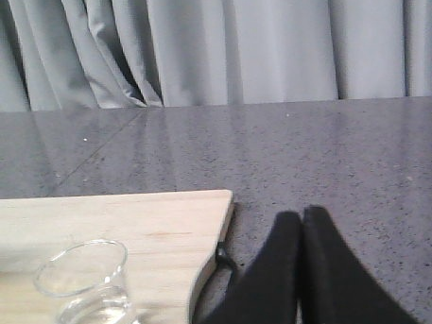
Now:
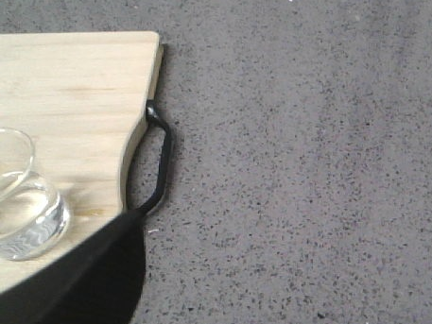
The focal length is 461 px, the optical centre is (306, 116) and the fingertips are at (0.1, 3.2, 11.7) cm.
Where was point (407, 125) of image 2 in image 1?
out of view
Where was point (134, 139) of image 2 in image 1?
[204, 275]
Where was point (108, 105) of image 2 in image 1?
[184, 245]
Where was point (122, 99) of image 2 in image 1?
[196, 241]
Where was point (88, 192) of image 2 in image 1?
[159, 316]
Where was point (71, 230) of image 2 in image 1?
out of view
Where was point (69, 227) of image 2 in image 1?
out of view
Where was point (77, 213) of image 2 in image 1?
out of view
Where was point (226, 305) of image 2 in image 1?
out of view
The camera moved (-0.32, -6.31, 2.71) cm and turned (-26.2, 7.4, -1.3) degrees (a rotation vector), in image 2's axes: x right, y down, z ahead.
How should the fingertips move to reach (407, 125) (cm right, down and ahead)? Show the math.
Same point in image 1: out of view, so can't triangulate
Depth ~ 35.9 cm
Right of the camera = (x - centre x) * depth / focal length = (407 - 306) * 35.9 / 461 = 7.9 cm
Down from the camera = (y - centre y) * depth / focal length = (125 - 116) * 35.9 / 461 = 0.7 cm
From the fingertips = (right, down, depth) - fingertips = (7.9, 0.7, 35.9) - (0.1, 3.2, 11.7) = (7.8, -2.5, 24.2) cm
Between the fingers? no
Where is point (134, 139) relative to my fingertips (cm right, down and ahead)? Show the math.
Same point in image 1: (204, 275)
Lens distortion: small
Corrected for the turn = (204, 275) rotated by (26.2, -7.4, 1.3) degrees = (144, 56)
Parallax in y = 56 - 139 = -83 px
Pixels from centre = 56 - 116 = -60 px
Depth = (focal length * move down - pixels from centre * move ahead) / parallax = (461 * (-6.31) - (-60) * 2.71) / (-83) = (-2908.91 - (-162.6)) / (-83) = -2746.31 / (-83) = 33.1 cm
Right of the camera ~ -12.2 cm
Down from the camera ~ 1.6 cm
From the fingertips = (right, down, depth) - fingertips = (-12.2, 1.6, 33.1) - (0.1, 3.2, 11.7) = (-12.3, -1.6, 21.4) cm
Between the fingers? no
